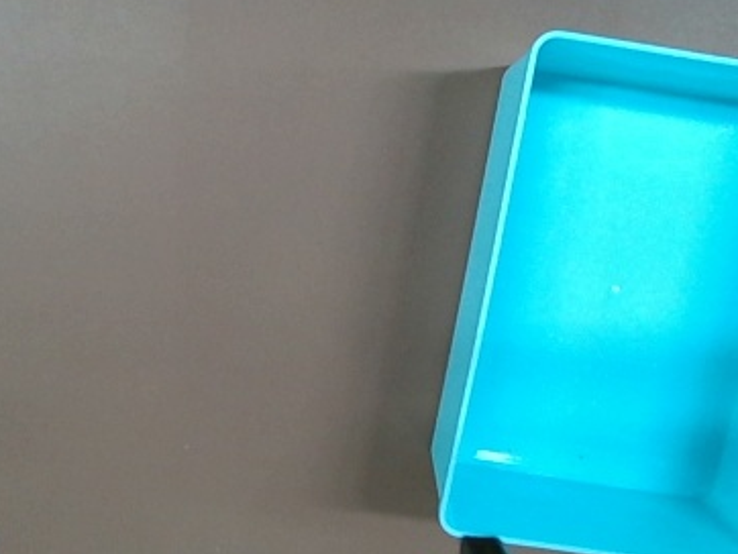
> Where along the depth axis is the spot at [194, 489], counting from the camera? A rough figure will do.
60 cm
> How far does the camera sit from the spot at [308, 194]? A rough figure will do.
57 cm
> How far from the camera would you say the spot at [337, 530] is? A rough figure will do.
62 cm
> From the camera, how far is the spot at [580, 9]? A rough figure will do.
57 cm
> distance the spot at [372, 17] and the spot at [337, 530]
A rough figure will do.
39 cm
